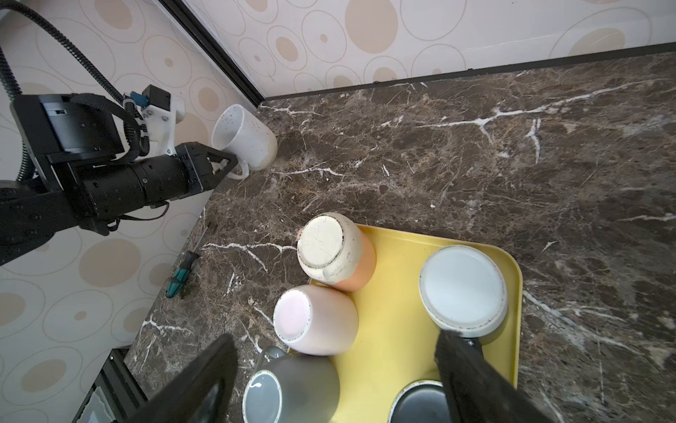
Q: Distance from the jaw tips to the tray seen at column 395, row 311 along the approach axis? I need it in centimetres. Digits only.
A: 16
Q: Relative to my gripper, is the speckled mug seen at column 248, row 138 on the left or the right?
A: left
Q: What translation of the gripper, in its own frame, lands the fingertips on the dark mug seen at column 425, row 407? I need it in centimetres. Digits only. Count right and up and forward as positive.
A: 7, -13, 4
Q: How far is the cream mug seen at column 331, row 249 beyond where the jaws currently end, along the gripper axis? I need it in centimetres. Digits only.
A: 18
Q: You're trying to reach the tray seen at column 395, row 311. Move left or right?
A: right
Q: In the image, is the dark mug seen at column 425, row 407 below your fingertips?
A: yes
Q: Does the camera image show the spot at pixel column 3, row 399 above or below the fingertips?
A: below
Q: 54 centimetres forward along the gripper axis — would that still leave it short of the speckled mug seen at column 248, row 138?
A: no
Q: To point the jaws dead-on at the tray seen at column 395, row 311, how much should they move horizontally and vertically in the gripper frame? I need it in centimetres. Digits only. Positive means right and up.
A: 8, -17
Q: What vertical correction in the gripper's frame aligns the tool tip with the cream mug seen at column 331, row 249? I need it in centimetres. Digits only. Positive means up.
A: -8
